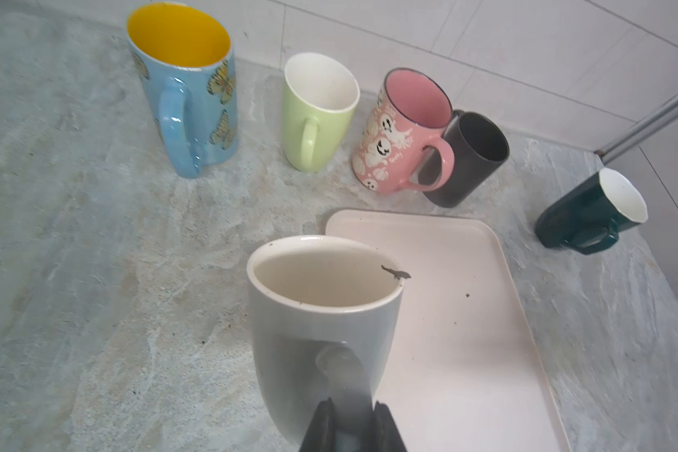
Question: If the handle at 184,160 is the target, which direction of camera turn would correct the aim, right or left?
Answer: left

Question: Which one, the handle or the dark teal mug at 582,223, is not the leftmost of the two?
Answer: the dark teal mug

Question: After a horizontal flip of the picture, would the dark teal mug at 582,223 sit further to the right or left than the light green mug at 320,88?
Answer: left

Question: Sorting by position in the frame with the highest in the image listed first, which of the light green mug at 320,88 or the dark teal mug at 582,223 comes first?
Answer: the light green mug

